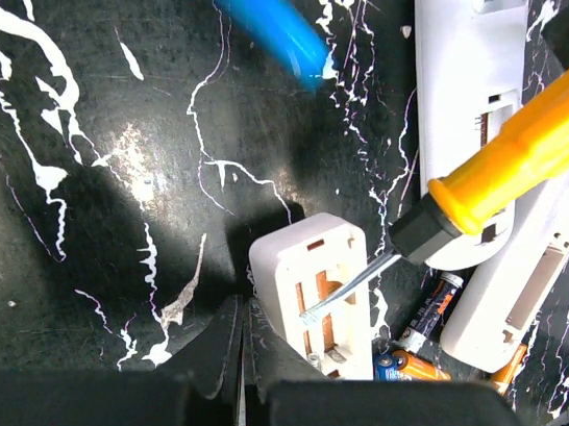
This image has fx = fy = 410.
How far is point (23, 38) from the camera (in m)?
0.100
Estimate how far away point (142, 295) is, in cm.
13.5
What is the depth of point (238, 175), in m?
0.137
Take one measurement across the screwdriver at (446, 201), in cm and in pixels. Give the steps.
True span ~ 1.7 cm
Edge pixels: (430, 181), (473, 234)
Span in the image = sqrt((473 - 430)**2 + (234 - 181)**2) = 68 px
